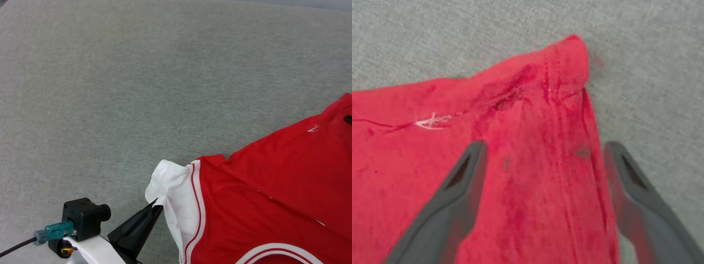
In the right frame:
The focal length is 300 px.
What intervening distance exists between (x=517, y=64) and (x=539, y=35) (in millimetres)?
23

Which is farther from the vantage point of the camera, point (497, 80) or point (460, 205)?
point (497, 80)

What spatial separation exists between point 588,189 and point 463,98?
7.7 centimetres

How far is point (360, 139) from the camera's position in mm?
159

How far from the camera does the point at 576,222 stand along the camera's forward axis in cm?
14.8

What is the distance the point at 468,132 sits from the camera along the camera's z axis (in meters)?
0.149

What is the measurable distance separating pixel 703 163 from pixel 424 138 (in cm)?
14.3

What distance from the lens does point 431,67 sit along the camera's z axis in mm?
158

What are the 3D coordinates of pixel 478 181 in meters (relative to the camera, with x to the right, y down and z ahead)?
(-0.016, 0.016, 0.093)

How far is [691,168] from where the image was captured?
144 millimetres

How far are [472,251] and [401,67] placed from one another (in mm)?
106

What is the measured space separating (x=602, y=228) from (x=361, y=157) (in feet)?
0.435

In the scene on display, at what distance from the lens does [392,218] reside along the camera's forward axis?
6.16 inches

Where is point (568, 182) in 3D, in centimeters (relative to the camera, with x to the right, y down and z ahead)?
(2.1, 2.5, 14.7)

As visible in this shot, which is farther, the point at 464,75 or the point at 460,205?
the point at 464,75

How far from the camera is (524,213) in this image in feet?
0.498

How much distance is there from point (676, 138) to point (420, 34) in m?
0.145

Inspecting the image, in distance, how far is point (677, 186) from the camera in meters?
0.145

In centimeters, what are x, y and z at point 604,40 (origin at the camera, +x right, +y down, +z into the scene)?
(3.9, -4.7, 14.7)

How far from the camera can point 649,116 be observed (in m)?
0.146
